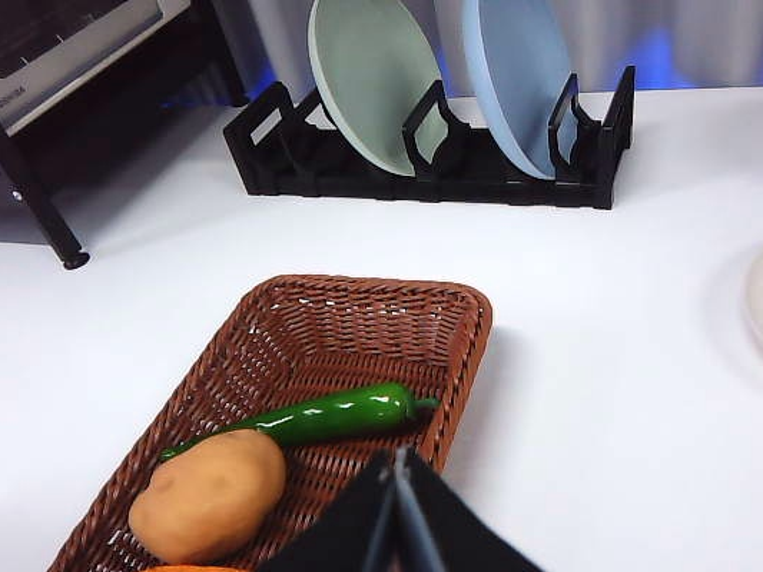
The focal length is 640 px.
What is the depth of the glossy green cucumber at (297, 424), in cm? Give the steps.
Actual size ≈ 2.9 cm
Edges: (295, 404), (301, 446)
Apparent size = √((301 − 295)² + (446 − 404)²) = 42 px
Depth = focal length × actual size ÷ apparent size = 640 × 2.9 ÷ 42 = 44.2 cm
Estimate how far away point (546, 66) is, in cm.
62.4
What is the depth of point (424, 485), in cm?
11.0
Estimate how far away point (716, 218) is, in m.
0.550
